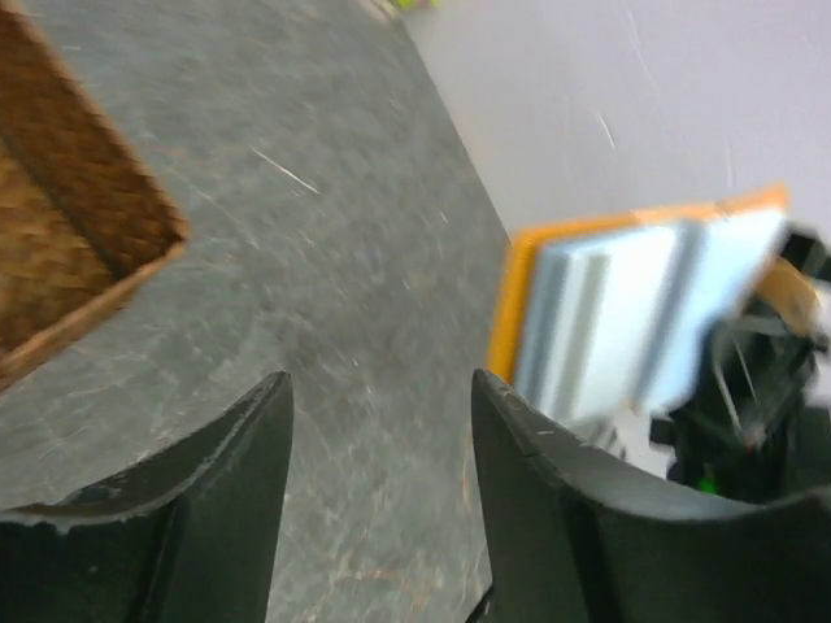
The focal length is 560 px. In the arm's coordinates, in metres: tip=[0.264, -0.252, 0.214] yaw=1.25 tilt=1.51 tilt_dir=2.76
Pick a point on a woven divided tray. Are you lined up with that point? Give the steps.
Woven divided tray: pixel (5, 226)
Where the gripper would land if lowered straight down: (92, 523)
Error right in the picture ≈ -0.085 m
Error up in the picture ≈ 0.133 m
Picture right, in the arm's axes = (cos(yaw), sin(yaw)) = (cos(1.25), sin(1.25)) = (0.315, 0.949)
Picture up, in the arm's axes = (-sin(yaw), cos(yaw)) = (-0.949, 0.315)
Move = error right × picture right + error up × picture up = -0.085 × (0.315, 0.949) + 0.133 × (-0.949, 0.315) = (-0.153, -0.039) m
Target = tip + move = (0.264, -0.252) + (-0.153, -0.039) = (0.111, -0.291) m
Length of the move = √((-0.153)² + (-0.039)²) = 0.158 m
Lined up (within 0.02 m)? 0.158 ≥ 0.02, so no
